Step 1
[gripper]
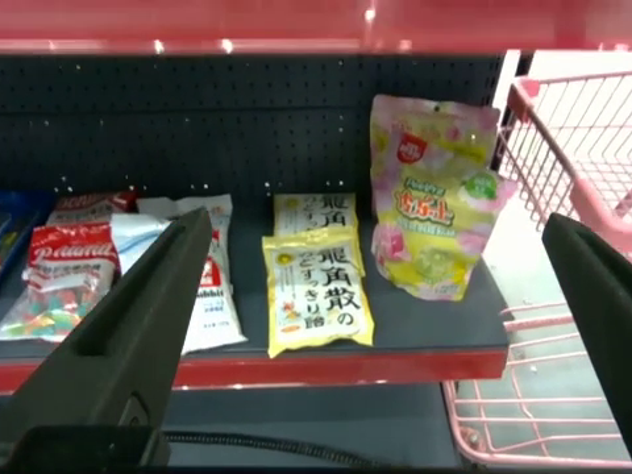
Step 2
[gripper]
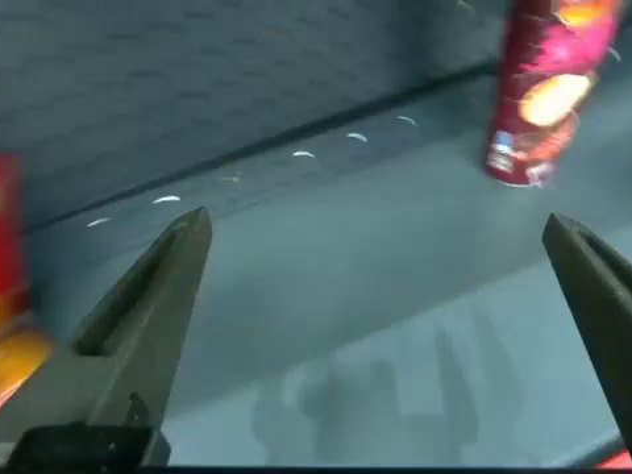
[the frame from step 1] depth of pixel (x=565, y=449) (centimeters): 80
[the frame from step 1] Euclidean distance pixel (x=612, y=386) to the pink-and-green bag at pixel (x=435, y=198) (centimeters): 41
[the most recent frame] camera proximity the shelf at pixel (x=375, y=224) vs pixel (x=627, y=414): pixel (x=627, y=414)
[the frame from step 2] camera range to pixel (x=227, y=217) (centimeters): 40
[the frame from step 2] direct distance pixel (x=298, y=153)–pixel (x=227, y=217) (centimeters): 9
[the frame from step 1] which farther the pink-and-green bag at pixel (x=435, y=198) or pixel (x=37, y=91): pixel (x=37, y=91)
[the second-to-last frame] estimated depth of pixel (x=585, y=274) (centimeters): 10
